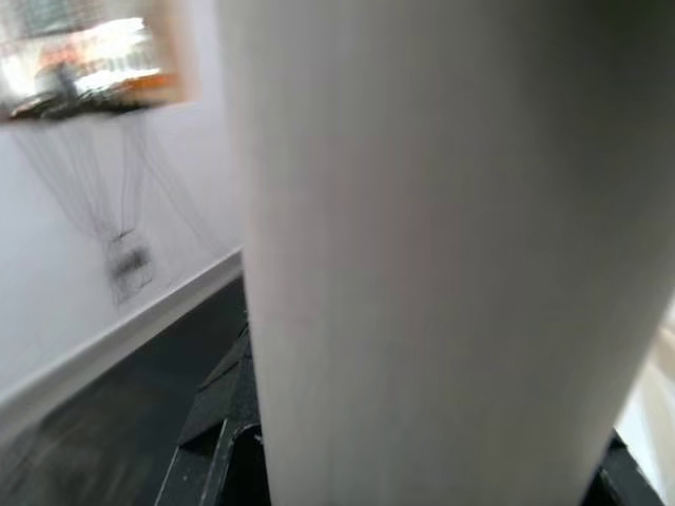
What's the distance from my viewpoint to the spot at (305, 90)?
4.1 cm.

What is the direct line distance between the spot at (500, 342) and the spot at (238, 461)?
4.1 cm.

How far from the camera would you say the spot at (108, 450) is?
30.3 cm.

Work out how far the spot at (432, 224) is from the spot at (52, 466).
36.4 cm.

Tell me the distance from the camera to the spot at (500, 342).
4.8 cm.

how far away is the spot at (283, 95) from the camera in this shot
4.2 cm.

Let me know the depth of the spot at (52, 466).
29.7 cm.

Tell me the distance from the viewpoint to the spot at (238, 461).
6.2 cm.

